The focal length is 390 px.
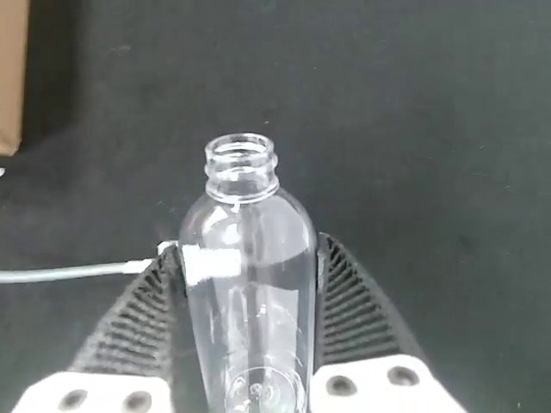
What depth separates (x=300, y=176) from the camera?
0.23 m

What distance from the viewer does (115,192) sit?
21.8 cm

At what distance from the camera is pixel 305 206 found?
229 mm

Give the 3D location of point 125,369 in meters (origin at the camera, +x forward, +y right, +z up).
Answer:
(0.085, -0.032, -0.036)

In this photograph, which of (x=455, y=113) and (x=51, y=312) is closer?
(x=51, y=312)

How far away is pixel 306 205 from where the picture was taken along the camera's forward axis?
0.23 meters

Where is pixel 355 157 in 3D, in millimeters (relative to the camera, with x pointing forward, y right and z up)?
(239, 52, 28)

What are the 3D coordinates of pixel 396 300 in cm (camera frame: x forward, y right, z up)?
(22.7, 7.3, -5.7)

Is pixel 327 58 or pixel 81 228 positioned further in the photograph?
pixel 327 58

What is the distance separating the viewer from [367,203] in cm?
23.4

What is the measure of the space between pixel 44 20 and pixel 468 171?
0.27 m

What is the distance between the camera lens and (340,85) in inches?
9.75

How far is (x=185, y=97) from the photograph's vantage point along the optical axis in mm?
233

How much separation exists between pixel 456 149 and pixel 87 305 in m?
0.24

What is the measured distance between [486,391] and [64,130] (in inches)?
11.20

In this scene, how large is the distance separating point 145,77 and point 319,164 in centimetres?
11.6

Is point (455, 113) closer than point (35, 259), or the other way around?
point (35, 259)

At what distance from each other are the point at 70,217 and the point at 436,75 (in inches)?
9.51

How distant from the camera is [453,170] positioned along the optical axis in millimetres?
247

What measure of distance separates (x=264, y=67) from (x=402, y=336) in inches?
7.71

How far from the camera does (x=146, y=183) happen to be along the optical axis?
0.22 metres
